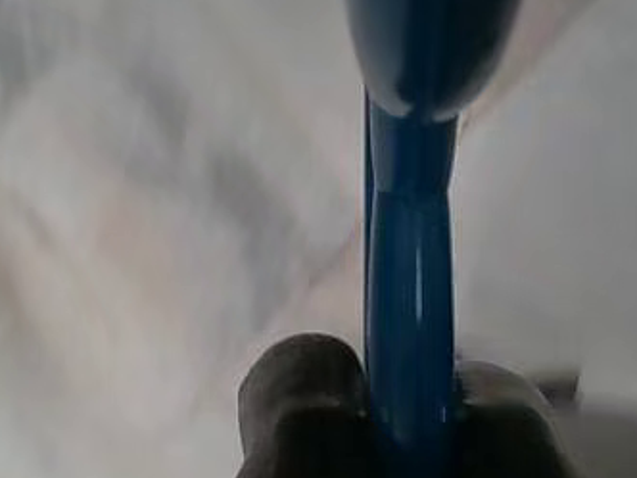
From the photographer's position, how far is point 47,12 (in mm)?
668

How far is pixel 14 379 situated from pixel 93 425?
78 mm

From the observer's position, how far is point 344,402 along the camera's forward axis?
0.078m

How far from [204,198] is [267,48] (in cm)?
13.3

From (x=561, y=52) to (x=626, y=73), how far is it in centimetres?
5.4

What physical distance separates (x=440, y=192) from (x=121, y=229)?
1.969 feet

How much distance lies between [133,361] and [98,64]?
250 millimetres

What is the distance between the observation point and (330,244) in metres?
0.636

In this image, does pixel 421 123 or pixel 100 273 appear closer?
pixel 421 123

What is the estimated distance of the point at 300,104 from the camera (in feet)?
2.124

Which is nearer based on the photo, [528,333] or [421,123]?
[421,123]

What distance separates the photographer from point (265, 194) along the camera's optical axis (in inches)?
25.33

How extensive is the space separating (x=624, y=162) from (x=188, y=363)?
38.7 centimetres

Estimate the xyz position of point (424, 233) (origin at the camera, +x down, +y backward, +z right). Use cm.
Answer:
(0.0, -7.5, 1.0)

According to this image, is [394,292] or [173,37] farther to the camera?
[173,37]

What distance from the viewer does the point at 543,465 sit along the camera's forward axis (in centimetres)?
6.9

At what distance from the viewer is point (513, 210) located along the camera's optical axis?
2.060 ft

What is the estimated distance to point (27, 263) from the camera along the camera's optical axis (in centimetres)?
65.4

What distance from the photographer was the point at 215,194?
0.646m

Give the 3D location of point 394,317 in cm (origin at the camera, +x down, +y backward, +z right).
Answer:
(0.8, -7.4, 0.7)

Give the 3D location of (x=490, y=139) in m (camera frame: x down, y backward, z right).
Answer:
(-0.079, -0.634, 0.138)
